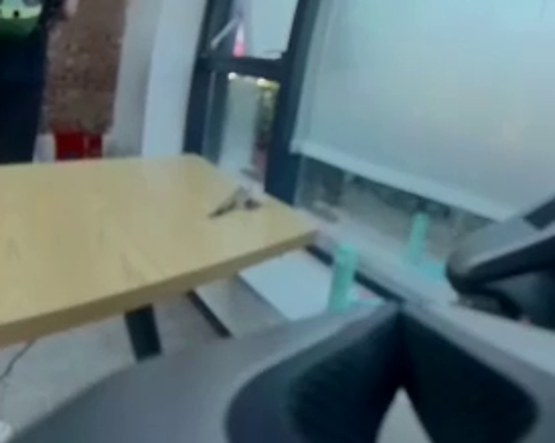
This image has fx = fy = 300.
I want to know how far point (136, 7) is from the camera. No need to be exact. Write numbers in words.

Seven feet

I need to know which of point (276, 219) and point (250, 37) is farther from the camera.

Point (250, 37)

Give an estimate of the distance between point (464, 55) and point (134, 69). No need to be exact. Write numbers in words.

Seven feet

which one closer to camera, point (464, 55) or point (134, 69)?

Point (464, 55)

